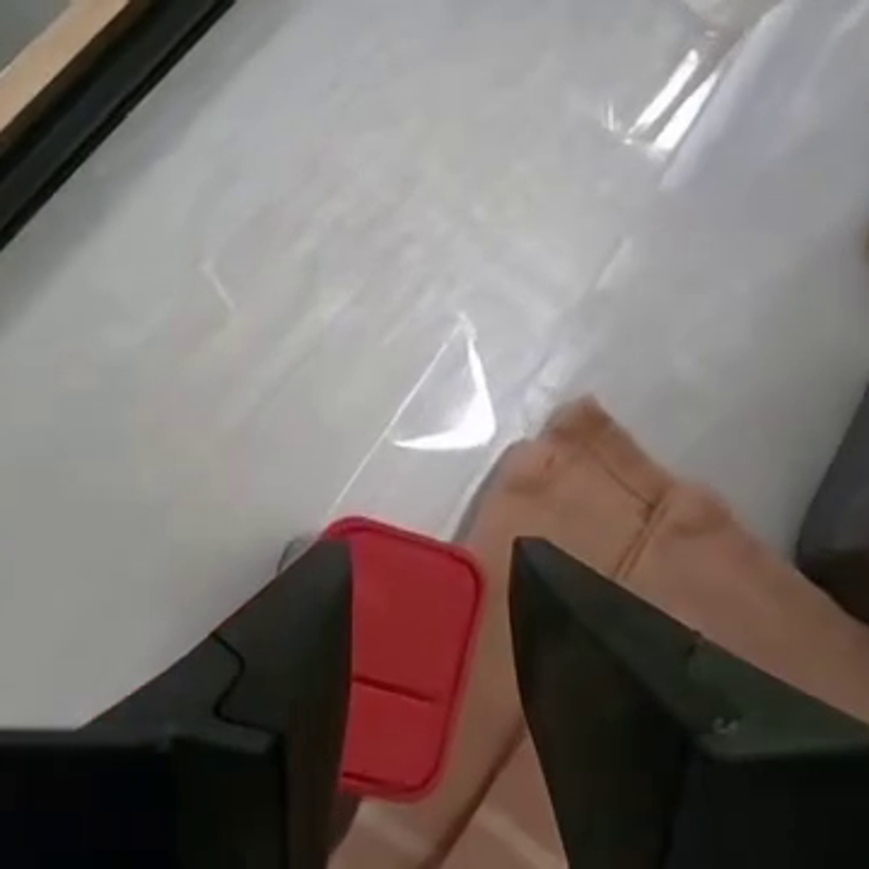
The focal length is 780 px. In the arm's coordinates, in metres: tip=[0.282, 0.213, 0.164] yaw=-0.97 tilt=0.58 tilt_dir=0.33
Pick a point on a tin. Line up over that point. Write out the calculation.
Tin: at (399, 655)
Spot straight below the gripper: (313, 598)
Error right in the image ≈ 0.014 m
Error up in the image ≈ -0.016 m
Image right, in the arm's axes = (cos(yaw), sin(yaw)) = (cos(-0.97), sin(-0.97)) = (0.565, -0.825)
Image up, in the arm's axes = (-sin(yaw), cos(yaw)) = (0.825, 0.565)
Move = error right × image right + error up × image up = 0.014 × (0.565, -0.825) + (-0.016) × (0.825, 0.565) = (-0.005, -0.021) m
New position = tip + move = (0.282, 0.213) + (-0.005, -0.021) = (0.277, 0.192) m
Distance to move = √((-0.005)² + (-0.021)²) = 0.022 m
Lined up to begin with (within 0.02 m)? 0.022 ≥ 0.02, so no
